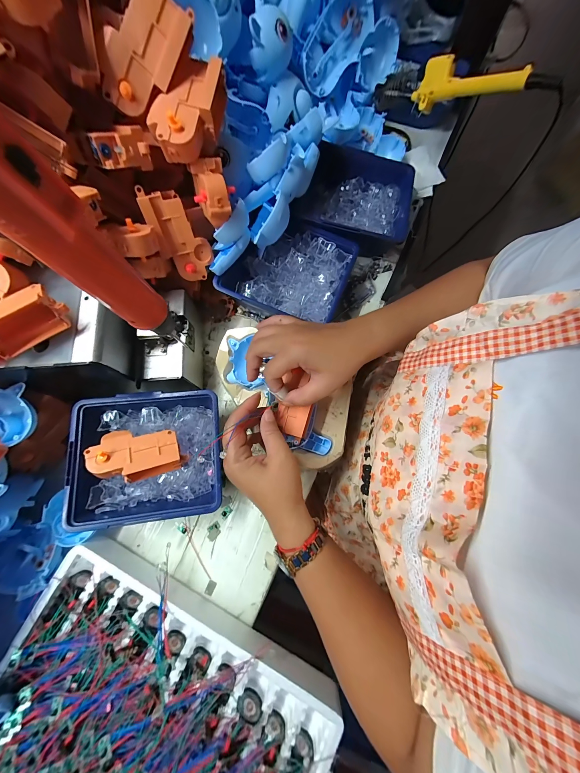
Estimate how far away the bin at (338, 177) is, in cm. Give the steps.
Opposite edges: (312, 176), (409, 222)
Physical span parallel to the image plane ≈ 16.3 cm
Span in pixels = √((409 - 312)² + (222 - 176)²) = 107 px
Focal length ≈ 260 px
Distance from the camera = focal length · physical span / span in pixels = 260 · 16.3 / 107 = 39.6 cm
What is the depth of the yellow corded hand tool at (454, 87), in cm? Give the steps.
Opposite edges: (410, 96), (532, 67)
Physical span parallel to the image plane ≈ 16.5 cm
Span in pixels = √((532 - 410)² + (96 - 67)²) = 125 px
Distance from the camera = focal length · physical span / span in pixels = 260 · 16.5 / 125 = 34.3 cm
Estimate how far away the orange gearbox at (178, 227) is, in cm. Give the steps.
Opposite edges: (138, 185), (200, 280)
Physical span parallel to the image plane ≈ 13.5 cm
Span in pixels = √((200 - 138)² + (280 - 185)²) = 113 px
Distance from the camera = focal length · physical span / span in pixels = 260 · 13.5 / 113 = 31.1 cm
